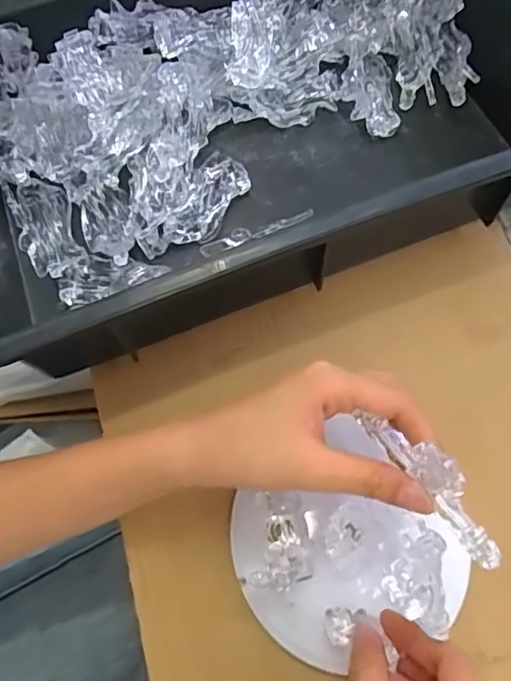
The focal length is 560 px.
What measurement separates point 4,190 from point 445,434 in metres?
0.350

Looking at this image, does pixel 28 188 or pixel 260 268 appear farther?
pixel 28 188

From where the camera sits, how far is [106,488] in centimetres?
28.3

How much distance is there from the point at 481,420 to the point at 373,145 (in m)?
0.214

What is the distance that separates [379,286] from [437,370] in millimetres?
67

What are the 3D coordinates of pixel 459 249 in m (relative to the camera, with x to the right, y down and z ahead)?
(0.144, -0.066, 0.394)

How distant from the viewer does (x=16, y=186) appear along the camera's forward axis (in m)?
0.394

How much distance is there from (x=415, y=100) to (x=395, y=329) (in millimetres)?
190

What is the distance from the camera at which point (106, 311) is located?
29.3 cm

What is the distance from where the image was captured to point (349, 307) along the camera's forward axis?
385mm

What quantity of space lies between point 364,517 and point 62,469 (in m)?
0.164

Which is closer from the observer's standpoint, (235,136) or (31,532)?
(31,532)

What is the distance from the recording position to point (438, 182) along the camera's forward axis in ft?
1.012

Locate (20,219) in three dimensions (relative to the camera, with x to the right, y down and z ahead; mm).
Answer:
(-173, -90, 398)

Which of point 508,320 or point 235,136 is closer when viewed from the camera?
point 508,320

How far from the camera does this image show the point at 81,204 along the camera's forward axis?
1.330 ft

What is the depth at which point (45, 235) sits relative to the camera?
0.388m

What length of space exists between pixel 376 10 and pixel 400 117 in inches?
3.88

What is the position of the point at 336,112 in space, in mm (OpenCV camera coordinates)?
(64, -183, 426)

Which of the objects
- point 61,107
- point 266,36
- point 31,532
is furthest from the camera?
point 266,36

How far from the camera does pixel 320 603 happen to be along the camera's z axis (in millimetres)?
320

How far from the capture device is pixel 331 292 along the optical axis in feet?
1.268

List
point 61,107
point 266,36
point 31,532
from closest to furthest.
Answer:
point 31,532 → point 61,107 → point 266,36
